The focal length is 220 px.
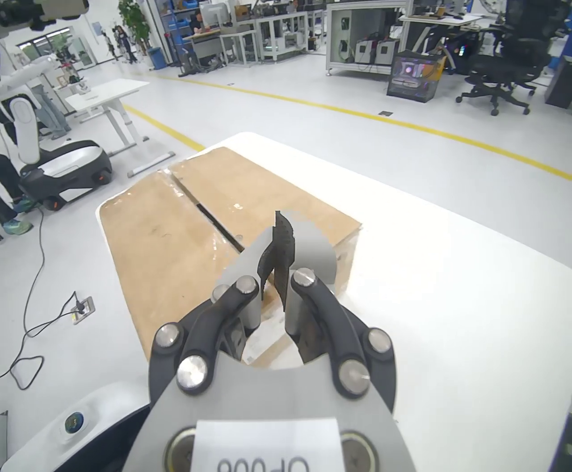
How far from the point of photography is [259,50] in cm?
430.8

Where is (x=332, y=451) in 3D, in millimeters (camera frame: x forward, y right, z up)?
(44, 13, -50)

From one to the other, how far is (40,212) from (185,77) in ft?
13.190

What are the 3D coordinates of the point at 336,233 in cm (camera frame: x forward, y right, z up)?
(22.7, 6.6, -0.4)

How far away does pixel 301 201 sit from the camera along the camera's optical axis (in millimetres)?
269

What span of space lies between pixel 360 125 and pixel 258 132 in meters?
1.009

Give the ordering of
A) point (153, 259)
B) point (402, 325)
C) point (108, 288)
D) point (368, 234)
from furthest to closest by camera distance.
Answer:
point (108, 288) → point (368, 234) → point (402, 325) → point (153, 259)

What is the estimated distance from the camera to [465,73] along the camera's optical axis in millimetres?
2623

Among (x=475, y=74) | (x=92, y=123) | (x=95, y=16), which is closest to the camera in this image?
(x=475, y=74)

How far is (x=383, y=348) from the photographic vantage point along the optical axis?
0.217 feet

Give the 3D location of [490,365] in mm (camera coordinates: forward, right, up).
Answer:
(252, 289, -180)

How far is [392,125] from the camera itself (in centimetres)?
194.1

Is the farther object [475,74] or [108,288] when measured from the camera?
[475,74]

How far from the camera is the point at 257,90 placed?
3154 millimetres

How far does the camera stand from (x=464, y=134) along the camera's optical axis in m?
1.697

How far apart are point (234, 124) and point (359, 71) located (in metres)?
2.012

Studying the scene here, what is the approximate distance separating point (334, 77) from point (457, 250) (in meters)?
3.618

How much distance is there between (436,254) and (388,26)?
398.1 cm

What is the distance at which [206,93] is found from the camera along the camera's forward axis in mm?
3389

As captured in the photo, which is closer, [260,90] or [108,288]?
[108,288]

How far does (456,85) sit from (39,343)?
14.507ft

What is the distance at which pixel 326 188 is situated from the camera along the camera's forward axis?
0.536 m
